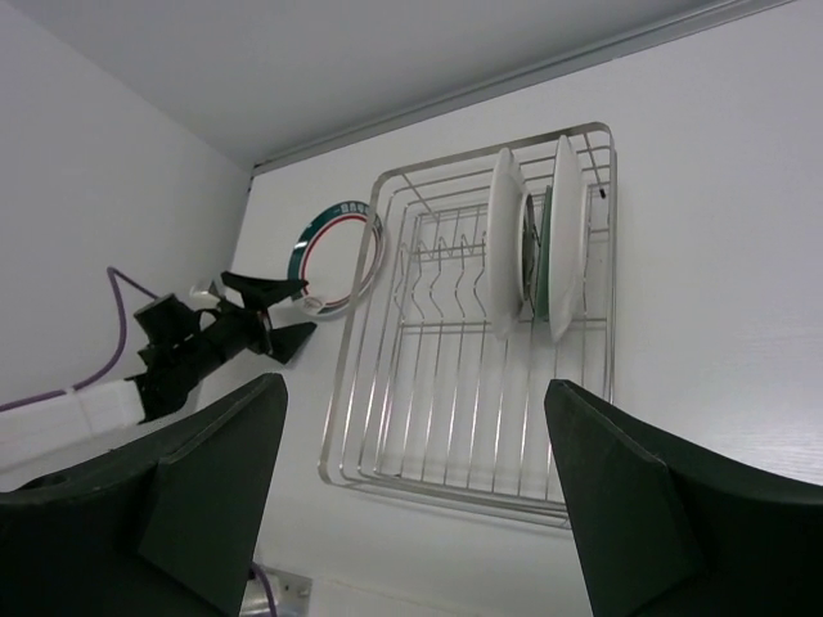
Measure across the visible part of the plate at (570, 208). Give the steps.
Actual size ≈ 16.7 cm
Opposite edges: (561, 337), (574, 150)
Size in pixels = √((574 - 561)² + (337 - 150)²) = 187 px
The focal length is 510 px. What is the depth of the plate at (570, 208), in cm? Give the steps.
Depth = focal length × actual size / size in pixels = 510 × 16.7 / 187 = 45.5 cm
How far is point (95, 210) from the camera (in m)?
0.895
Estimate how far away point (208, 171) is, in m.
1.097
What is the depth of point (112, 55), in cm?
88.3
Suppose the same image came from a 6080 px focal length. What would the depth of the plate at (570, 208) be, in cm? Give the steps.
Depth = focal length × actual size / size in pixels = 6080 × 16.7 / 187 = 543.0 cm
